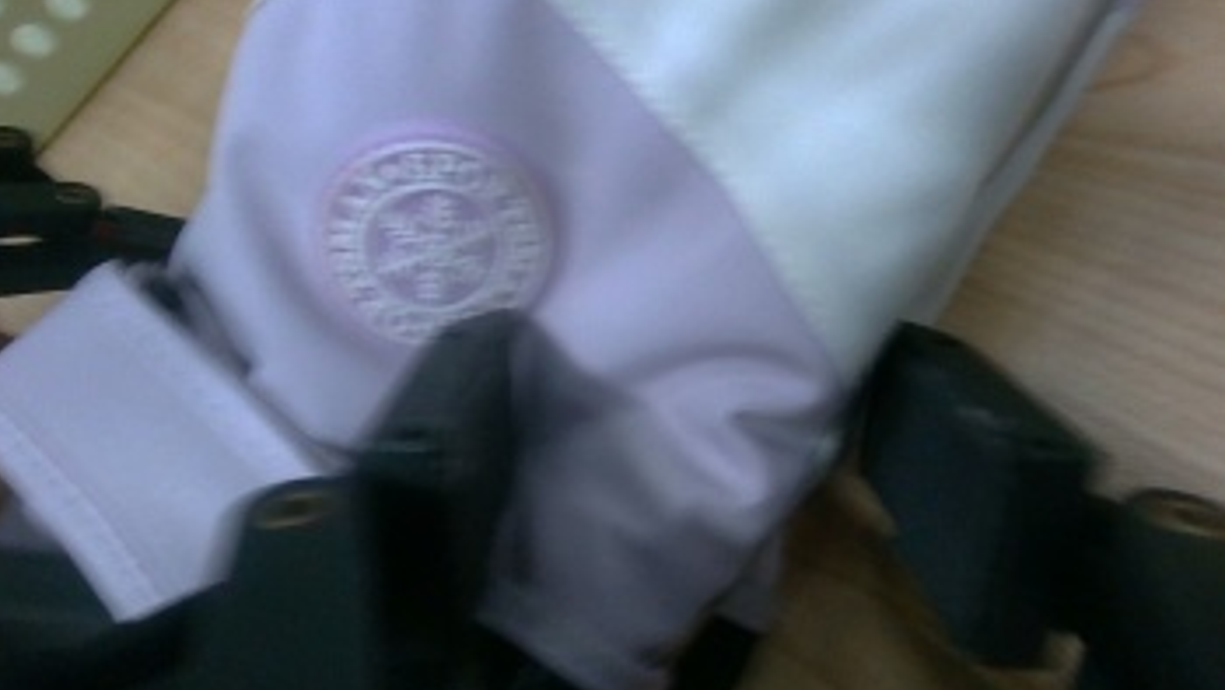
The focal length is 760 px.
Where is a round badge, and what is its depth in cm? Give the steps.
Position in the image: (432, 239)
Edge pixels: (398, 145), (463, 315)
Apparent size = sqrt((463 - 398)^2 + (315 - 145)^2) = 182 px
True size: about 2.2 cm
Distance from the camera = focal length * true size / apparent size = 760 * 2.2 / 182 = 9.2 cm
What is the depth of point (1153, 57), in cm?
12.4
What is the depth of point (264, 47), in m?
0.095
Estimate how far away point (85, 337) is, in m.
0.093
